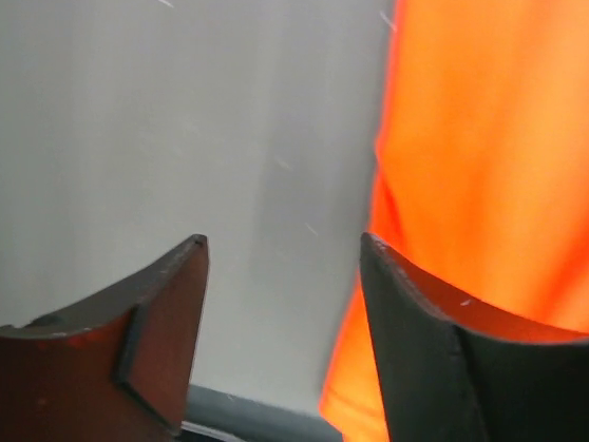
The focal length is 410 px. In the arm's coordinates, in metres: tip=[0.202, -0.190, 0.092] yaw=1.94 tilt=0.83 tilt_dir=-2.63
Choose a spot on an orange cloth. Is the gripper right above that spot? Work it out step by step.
Orange cloth: at (493, 189)
Where the gripper would land: (307, 215)
Error right in the image ≈ 0.094 m
Error up in the image ≈ 0.016 m
Image right, in the arm's axes = (cos(yaw), sin(yaw)) = (cos(1.94), sin(1.94)) = (-0.361, 0.933)
Image up, in the arm's axes = (-sin(yaw), cos(yaw)) = (-0.933, -0.361)
Move = error right * image right + error up * image up = 0.094 * (-0.361, 0.933) + 0.016 * (-0.933, -0.361) = (-0.049, 0.082) m
Goal = tip + move = (0.202, -0.190) + (-0.049, 0.082) = (0.153, -0.108) m
Length of the move = sqrt((-0.049)^2 + 0.082^2) = 0.096 m
Lined up (within 0.02 m)? 0.096 >= 0.02, so no
